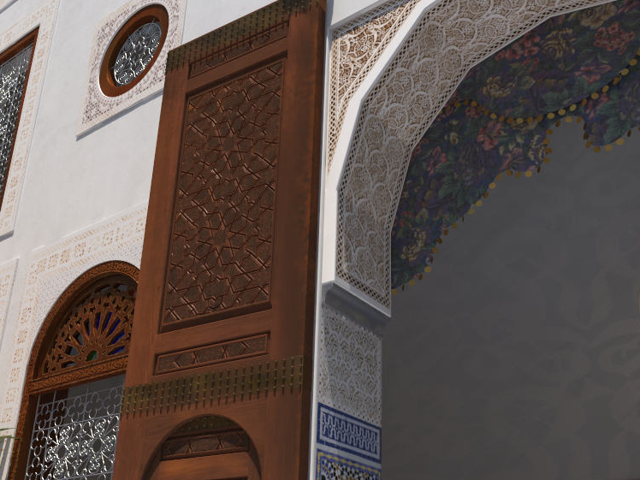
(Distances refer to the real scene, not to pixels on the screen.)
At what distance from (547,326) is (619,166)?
95 cm

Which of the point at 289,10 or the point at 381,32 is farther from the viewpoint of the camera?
the point at 289,10

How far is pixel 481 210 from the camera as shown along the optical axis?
14.8 feet

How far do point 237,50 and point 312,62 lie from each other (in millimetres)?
321

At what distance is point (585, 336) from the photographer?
379 centimetres

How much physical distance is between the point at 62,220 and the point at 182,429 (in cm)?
125

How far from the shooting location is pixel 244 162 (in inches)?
82.9

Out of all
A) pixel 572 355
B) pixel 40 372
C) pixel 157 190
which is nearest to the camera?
pixel 157 190

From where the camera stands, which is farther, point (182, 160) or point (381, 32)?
point (182, 160)

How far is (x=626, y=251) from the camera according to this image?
385 cm

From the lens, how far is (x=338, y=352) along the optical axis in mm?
1827

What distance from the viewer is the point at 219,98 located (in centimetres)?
228

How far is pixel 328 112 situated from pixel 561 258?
240 cm

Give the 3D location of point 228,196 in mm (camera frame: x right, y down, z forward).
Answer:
(-248, -116, 2086)

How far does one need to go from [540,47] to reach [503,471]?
7.86 ft

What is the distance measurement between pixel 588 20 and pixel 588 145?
0.36 metres

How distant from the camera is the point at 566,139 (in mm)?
4364

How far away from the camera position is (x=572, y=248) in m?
4.05

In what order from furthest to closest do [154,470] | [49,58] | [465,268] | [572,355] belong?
[465,268] → [572,355] → [49,58] → [154,470]

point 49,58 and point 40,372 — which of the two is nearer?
point 40,372

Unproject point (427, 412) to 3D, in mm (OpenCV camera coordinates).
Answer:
(610, 976, 4156)

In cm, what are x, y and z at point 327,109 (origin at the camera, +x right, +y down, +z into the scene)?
(2, -35, 210)

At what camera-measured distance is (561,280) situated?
13.1 feet
